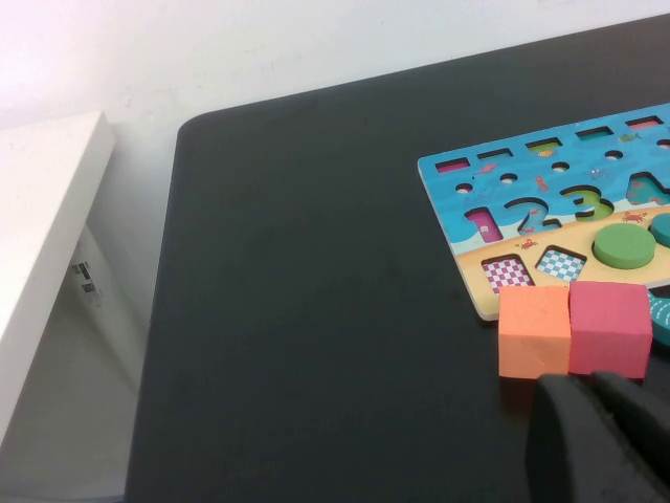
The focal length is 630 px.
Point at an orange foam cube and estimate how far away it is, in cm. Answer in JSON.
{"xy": [534, 325], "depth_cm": 30.6}
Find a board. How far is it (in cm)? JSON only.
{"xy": [521, 203], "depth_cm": 42.7}
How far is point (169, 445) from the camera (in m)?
0.33
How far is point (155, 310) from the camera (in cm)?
42.1
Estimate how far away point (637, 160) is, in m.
0.44
